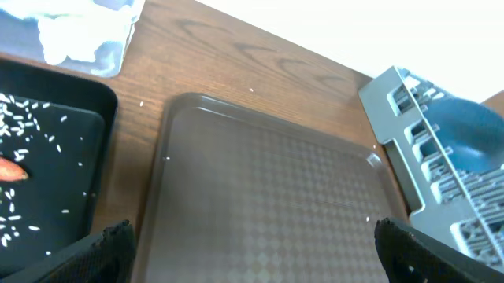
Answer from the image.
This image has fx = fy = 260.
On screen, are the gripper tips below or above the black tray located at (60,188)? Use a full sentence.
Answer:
In the photo, the gripper tips are below the black tray located at (60,188).
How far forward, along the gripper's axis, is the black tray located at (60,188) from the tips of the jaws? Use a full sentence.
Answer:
To be level with the black tray located at (60,188), the gripper must still advance 11.4 centimeters.
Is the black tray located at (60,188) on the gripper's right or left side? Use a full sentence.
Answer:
With the gripper as reference, the black tray located at (60,188) sits to the left.
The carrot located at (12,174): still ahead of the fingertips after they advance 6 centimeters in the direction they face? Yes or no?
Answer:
yes
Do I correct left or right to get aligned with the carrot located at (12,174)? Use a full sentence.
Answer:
In the photo, the carrot located at (12,174) is found to the left of the gripper.
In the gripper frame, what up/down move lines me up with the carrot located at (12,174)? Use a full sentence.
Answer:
In the end effector's frame, the vertical correction needed to align with the carrot located at (12,174) is 4.2 centimeters down.
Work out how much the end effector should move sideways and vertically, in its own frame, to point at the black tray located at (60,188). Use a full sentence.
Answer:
To line the gripper up with the black tray located at (60,188) in its own frame, it should move 17.3 centimeters left and 6.5 centimeters down.
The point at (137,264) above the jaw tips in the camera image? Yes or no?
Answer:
No.
